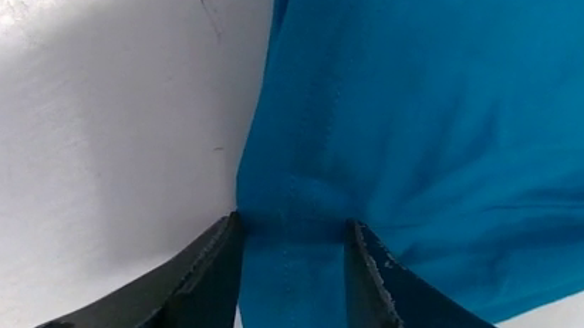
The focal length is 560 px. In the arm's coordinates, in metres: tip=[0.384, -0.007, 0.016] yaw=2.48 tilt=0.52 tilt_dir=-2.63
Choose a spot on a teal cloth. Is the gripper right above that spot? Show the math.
Teal cloth: pixel (519, 64)
Going straight down, the gripper lands at: (288, 222)
Error right in the picture ≈ 0.061 m
Error up in the picture ≈ 0.042 m
Picture right, in the arm's axes = (cos(yaw), sin(yaw)) = (cos(2.48), sin(2.48)) = (-0.789, 0.614)
Picture up, in the arm's axes = (-sin(yaw), cos(yaw)) = (-0.614, -0.789)
Move = error right · picture right + error up · picture up = 0.061 · (-0.789, 0.614) + 0.042 · (-0.614, -0.789) = (-0.074, 0.004) m
Target = tip + move = (0.384, -0.007) + (-0.074, 0.004) = (0.310, -0.003) m
Length of the move = √((-0.074)² + 0.004²) = 0.074 m
Lined up (within 0.02 m)? 0.074 ≥ 0.02, so no
